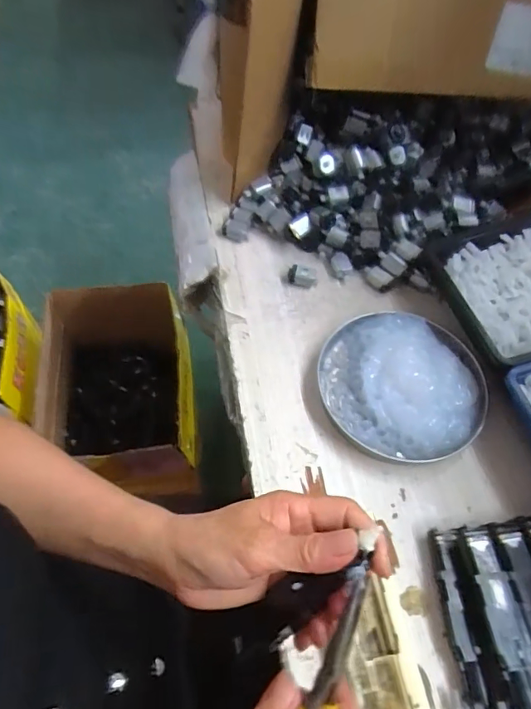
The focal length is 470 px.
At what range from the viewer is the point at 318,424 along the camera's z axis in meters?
0.41

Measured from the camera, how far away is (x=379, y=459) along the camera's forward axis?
387 mm

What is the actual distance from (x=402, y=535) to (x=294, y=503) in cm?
14.5

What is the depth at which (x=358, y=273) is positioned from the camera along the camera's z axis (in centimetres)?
49.3

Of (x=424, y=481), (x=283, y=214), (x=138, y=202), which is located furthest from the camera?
(x=138, y=202)

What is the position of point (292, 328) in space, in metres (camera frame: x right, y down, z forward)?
(0.026, -0.026, 0.461)

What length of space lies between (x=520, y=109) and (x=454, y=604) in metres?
0.50

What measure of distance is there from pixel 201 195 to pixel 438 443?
0.38 meters

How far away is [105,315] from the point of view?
86.9 centimetres

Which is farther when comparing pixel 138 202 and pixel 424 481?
pixel 138 202

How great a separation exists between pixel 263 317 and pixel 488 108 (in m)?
0.34

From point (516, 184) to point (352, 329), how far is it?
26.0 centimetres

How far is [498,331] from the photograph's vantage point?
0.43 meters

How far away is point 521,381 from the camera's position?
0.38 metres

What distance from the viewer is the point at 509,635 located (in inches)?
11.66

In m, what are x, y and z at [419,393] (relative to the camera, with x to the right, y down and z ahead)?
(0.130, 0.033, 0.398)

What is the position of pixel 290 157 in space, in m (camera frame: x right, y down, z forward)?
(0.029, -0.229, 0.545)

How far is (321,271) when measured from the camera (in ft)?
1.63

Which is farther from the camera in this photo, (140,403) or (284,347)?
(140,403)

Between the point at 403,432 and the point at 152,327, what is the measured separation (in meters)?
0.61

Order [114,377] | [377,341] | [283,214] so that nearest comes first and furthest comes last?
[377,341]
[283,214]
[114,377]

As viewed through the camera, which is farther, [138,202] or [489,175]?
[138,202]

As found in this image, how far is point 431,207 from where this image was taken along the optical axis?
19.26 inches
